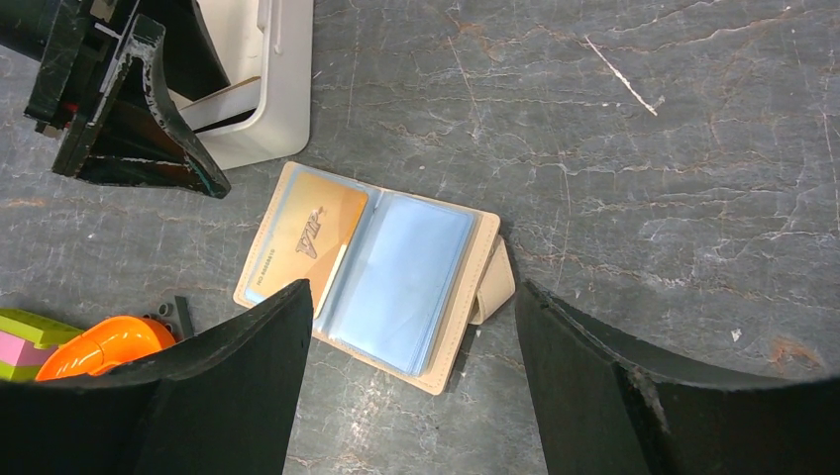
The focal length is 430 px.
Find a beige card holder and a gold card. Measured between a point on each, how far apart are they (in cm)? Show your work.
Beige card holder: pixel (381, 278), depth: about 25.3 cm
Gold card: pixel (309, 233), depth: about 27.6 cm
Difference across the image: about 5.6 cm
Depth difference = 27.6 - 25.3 = 2.3 cm
Total distance = sqrt(difference across the image^2 + depth difference^2) = sqrt(5.6^2 + 2.3^2) = 6.1 cm
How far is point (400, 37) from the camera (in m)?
0.308
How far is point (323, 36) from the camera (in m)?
0.332
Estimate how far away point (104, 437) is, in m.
0.054
